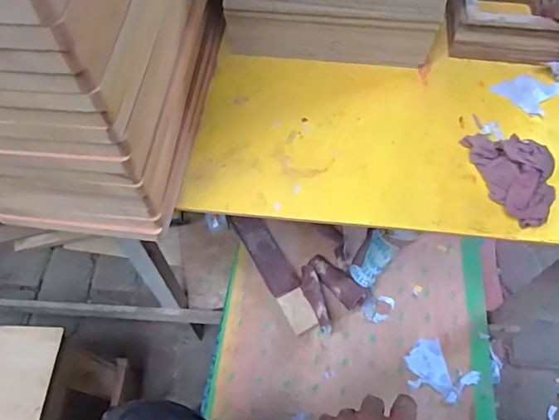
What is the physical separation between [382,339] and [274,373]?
0.557ft

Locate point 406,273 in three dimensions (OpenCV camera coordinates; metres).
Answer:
(0.206, 0.103, 0.753)

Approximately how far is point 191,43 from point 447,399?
1.893 ft

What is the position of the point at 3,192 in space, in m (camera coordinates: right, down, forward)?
(-0.218, -0.014, 0.366)

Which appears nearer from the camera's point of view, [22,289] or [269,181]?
[269,181]

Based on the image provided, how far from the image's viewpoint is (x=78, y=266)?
3.241 ft

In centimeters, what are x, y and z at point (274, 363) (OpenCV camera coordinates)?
(-0.8, 22.6, 68.2)

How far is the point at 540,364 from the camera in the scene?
2.910 feet

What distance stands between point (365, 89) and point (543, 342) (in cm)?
71.6

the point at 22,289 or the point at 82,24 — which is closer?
the point at 82,24

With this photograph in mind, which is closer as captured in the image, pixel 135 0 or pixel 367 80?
pixel 135 0

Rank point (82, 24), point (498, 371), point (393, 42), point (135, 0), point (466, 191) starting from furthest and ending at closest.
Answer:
1. point (498, 371)
2. point (393, 42)
3. point (466, 191)
4. point (135, 0)
5. point (82, 24)

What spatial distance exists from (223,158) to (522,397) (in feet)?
2.529

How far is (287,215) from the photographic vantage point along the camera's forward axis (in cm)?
41.3

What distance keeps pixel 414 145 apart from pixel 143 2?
0.873ft

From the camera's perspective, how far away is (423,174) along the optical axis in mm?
423

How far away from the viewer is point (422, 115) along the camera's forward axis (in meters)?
0.452

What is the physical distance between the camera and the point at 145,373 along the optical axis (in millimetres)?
897

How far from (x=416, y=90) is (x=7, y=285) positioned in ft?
3.048

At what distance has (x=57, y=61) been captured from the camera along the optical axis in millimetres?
217

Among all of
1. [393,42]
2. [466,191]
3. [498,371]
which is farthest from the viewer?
[498,371]

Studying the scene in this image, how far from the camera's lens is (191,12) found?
401mm

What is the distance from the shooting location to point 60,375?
565 millimetres
